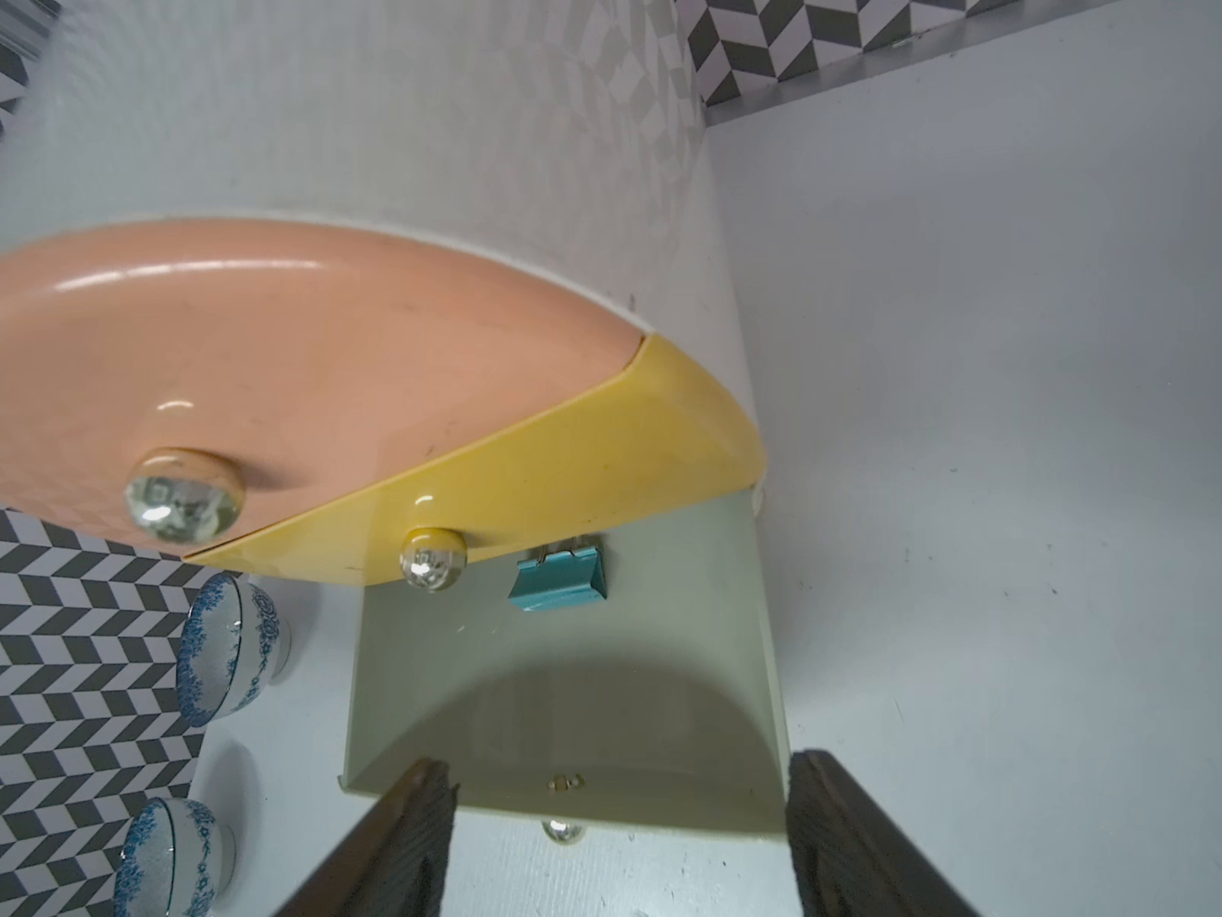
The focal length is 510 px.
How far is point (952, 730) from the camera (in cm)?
19.5
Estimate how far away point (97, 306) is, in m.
0.074
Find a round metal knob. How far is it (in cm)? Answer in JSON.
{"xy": [184, 491], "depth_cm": 10.2}
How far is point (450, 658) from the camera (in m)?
0.280
